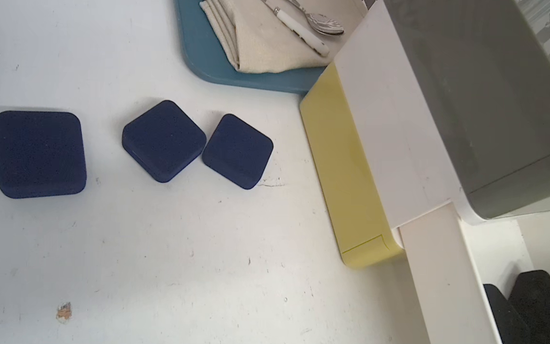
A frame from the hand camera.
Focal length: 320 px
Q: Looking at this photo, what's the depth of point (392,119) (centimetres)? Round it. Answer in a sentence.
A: The distance from the camera to point (392,119) is 28 centimetres.
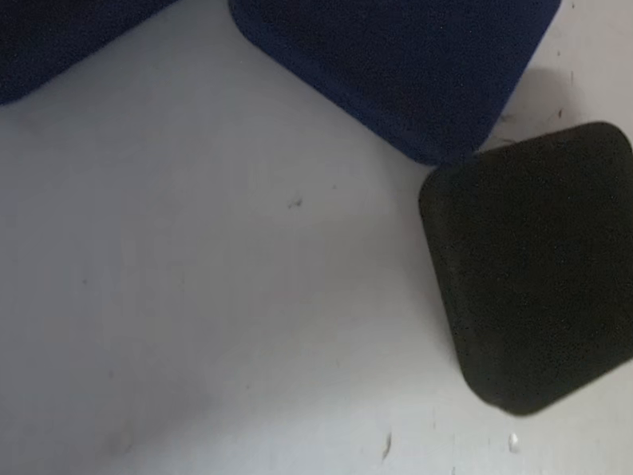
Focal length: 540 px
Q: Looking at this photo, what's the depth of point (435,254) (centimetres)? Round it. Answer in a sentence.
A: The distance from the camera to point (435,254) is 13 centimetres.
